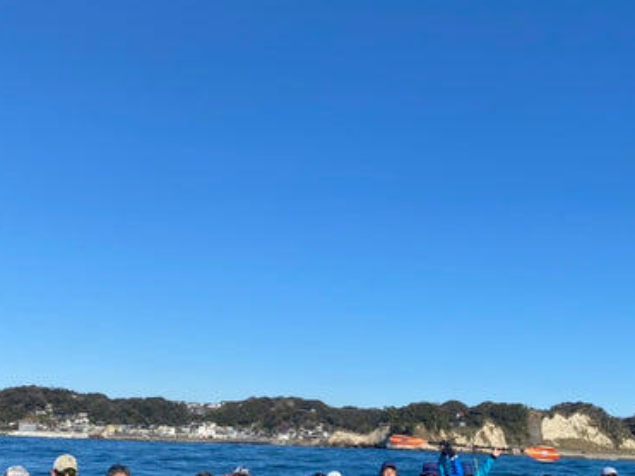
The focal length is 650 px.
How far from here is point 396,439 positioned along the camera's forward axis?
19.5m

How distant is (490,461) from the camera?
17.1 metres

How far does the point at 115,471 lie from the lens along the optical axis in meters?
11.8

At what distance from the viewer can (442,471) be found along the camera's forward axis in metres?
17.7

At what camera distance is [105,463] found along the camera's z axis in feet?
164

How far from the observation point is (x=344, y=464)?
63.0 metres

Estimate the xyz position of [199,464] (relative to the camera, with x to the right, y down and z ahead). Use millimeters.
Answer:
(-9512, 18701, 53173)

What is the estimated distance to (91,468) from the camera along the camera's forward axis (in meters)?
44.1

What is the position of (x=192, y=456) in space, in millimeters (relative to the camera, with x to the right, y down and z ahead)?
(-12378, 22138, 65490)

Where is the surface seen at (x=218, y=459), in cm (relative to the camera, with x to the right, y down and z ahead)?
(-947, 2169, 6293)

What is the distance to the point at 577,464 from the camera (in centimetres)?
7166

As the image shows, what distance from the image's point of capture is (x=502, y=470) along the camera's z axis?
52934 millimetres
